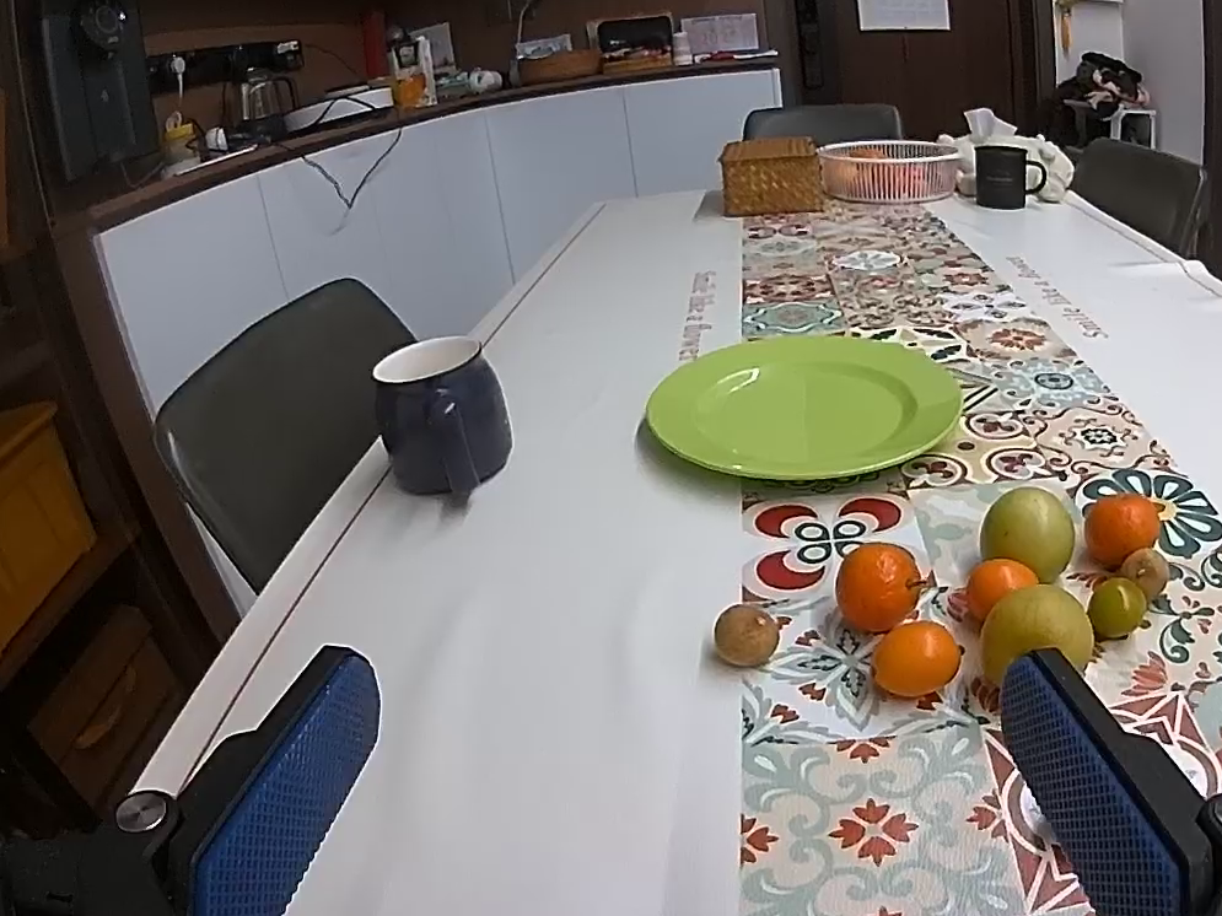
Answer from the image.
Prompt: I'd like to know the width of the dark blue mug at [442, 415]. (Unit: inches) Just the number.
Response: 3.4

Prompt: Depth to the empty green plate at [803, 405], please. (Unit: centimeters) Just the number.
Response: 53.8

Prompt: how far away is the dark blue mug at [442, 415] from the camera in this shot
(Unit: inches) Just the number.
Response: 17.5

